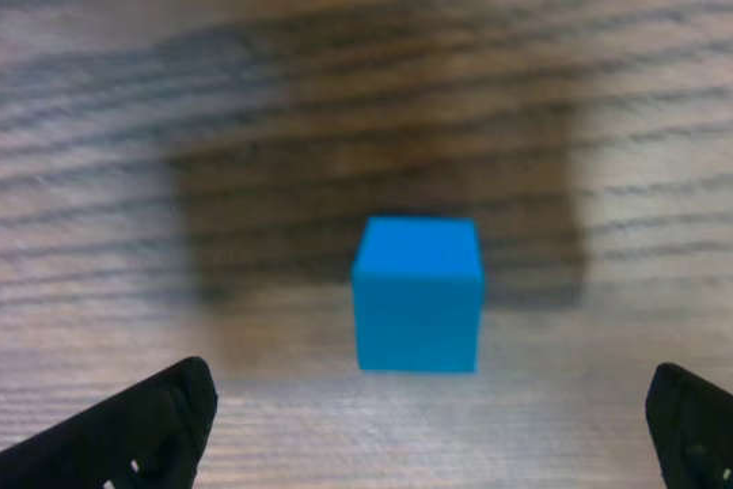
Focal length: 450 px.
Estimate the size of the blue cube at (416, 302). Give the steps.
True size ≈ 3.5 cm
Edge pixels: (415, 370), (419, 217)
Apparent size = √((419 - 415)² + (370 - 217)²) = 153 px
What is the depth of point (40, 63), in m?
0.094
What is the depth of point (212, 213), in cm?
10.8
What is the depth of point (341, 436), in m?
0.142
